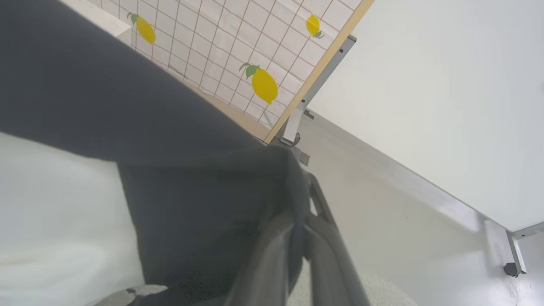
Which object, the spot at (226, 75) or the spot at (299, 60), has more distance to the camera? Answer: the spot at (226, 75)
Depth to the spot at (140, 5), please. Give it in cm. Answer: 63.6 centimeters
Distance from camera to the spot at (526, 37): does it exceed 30 centimeters? Answer: yes
camera to the spot at (394, 155) distance pls
Give it in cm. Answer: 94.7 centimeters
Judging from the image, how far is the spot at (394, 155) from the spot at (140, 5) (cm)? Answer: 88.2 centimeters
